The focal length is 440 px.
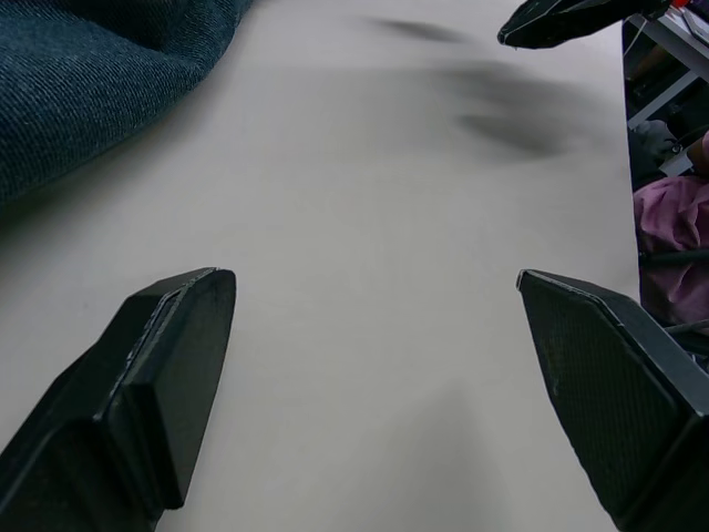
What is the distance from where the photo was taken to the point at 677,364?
0.061 m

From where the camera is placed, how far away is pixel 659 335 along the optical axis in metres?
0.066

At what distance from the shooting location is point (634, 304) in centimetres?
7.3

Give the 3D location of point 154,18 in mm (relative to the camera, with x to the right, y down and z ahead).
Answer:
(-69, -85, 150)

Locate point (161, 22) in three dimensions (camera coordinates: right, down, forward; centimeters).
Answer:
(-6.8, -8.5, 15.2)

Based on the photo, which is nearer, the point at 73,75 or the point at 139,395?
the point at 139,395

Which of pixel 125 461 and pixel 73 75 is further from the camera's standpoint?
pixel 73 75

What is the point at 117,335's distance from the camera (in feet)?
0.209

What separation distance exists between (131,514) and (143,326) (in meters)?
0.027

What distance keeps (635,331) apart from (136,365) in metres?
0.073

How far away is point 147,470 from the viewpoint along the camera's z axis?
0.205ft

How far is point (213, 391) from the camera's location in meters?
0.087

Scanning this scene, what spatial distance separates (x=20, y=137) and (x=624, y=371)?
12.7cm

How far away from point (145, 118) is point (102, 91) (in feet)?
0.060

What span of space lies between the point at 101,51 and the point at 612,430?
0.155m

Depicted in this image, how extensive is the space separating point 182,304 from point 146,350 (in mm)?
12

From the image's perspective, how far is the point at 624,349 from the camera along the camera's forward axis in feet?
0.212

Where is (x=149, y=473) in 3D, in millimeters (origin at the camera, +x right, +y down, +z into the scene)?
(-30, 30, 63)

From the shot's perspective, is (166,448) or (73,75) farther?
(73,75)

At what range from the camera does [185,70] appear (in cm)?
15.1

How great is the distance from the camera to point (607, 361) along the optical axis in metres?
0.068
